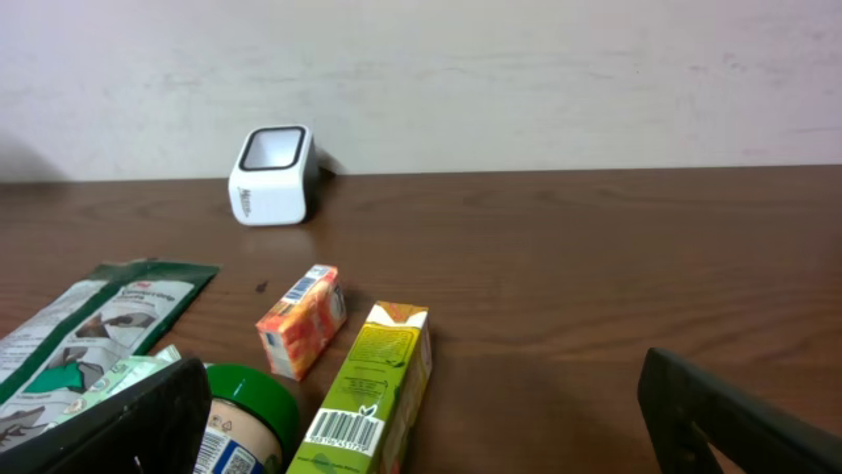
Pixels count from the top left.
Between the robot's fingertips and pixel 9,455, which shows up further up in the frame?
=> The robot's fingertips
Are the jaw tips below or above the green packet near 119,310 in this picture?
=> Below
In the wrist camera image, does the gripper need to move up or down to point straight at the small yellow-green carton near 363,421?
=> Down
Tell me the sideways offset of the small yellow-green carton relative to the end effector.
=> 0.027 m left
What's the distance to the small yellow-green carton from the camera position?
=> 0.210 m
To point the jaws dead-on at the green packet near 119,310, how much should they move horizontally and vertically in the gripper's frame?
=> 0.258 m left / 0.139 m down
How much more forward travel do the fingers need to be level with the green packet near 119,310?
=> 0.231 m
